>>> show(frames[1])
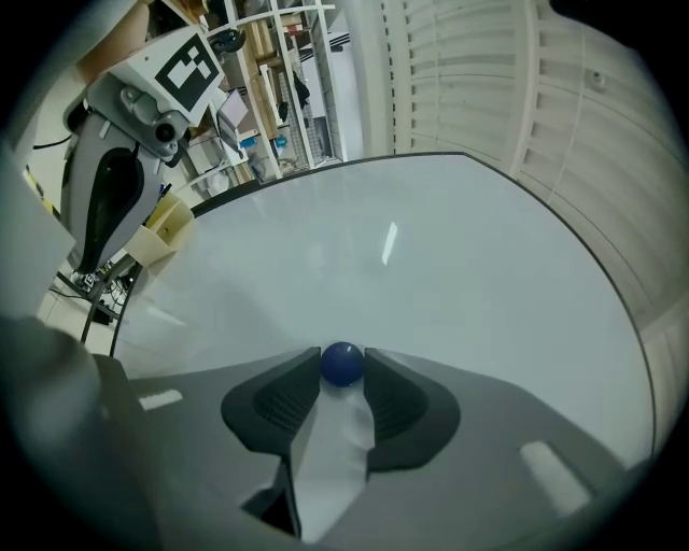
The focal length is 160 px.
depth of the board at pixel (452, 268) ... 14.2 cm
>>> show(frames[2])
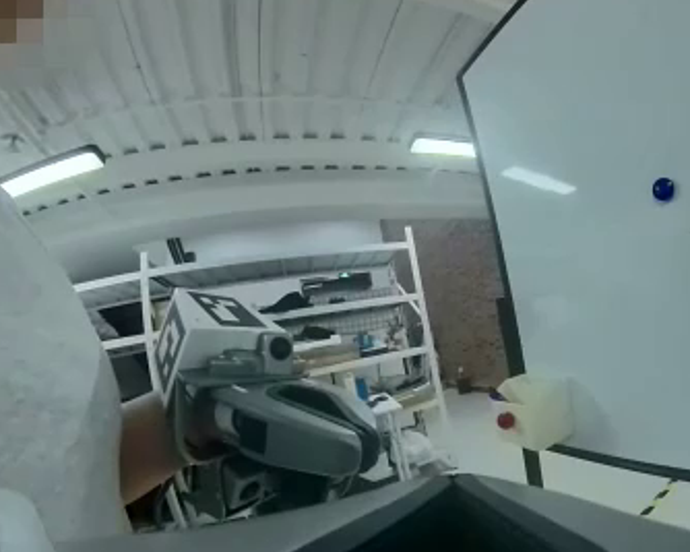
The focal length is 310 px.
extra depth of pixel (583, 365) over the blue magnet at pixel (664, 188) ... 12.5 cm
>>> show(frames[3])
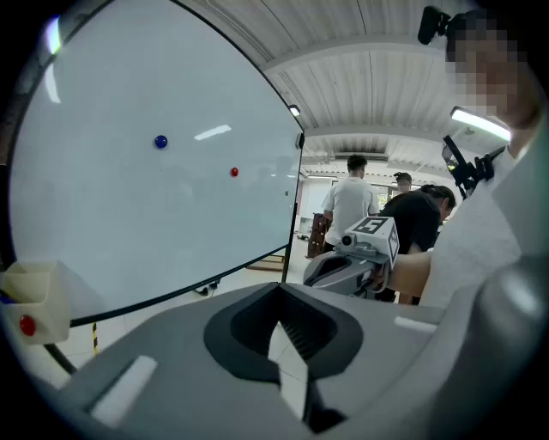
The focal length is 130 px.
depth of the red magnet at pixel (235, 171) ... 43.2 cm
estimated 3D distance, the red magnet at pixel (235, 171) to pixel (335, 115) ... 294.7 cm
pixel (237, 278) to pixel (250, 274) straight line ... 20.1 cm
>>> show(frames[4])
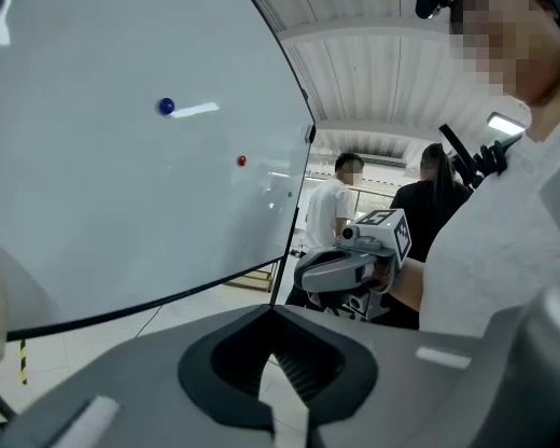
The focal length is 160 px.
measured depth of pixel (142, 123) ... 19.3 cm
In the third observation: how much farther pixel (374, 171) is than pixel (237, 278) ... 206.0 cm
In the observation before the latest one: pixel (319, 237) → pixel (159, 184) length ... 256.4 cm
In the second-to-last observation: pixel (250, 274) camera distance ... 168.9 cm
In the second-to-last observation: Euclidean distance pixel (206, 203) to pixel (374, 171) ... 505.4 cm
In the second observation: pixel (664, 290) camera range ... 26.0 cm
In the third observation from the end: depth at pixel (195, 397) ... 21.3 cm
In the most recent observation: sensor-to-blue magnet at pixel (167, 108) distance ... 22.3 cm
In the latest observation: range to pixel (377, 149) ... 346.1 cm
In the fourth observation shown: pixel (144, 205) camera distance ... 23.8 cm
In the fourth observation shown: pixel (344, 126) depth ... 269.7 cm
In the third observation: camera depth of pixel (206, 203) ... 35.4 cm
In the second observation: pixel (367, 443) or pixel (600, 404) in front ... pixel (367, 443)
